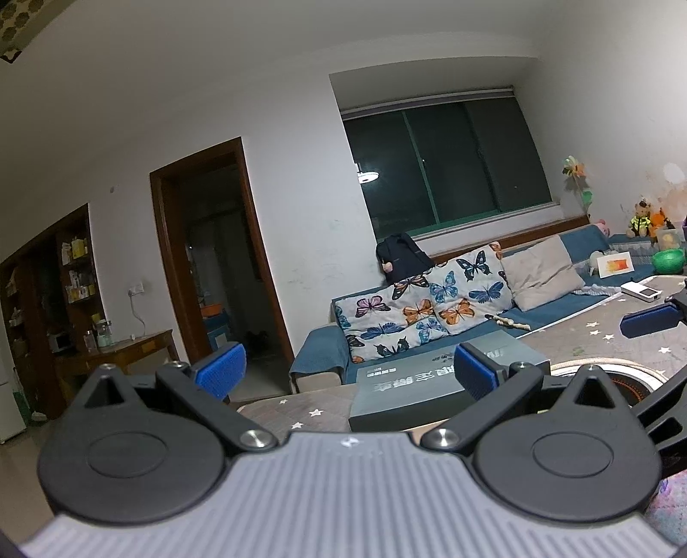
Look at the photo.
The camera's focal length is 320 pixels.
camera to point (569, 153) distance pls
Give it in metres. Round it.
2.34 metres.
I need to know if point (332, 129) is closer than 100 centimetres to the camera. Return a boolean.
False
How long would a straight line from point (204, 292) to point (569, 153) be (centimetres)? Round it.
461 centimetres.
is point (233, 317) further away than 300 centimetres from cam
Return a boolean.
True
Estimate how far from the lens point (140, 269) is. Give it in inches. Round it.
87 inches.
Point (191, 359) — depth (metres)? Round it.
2.24 metres.
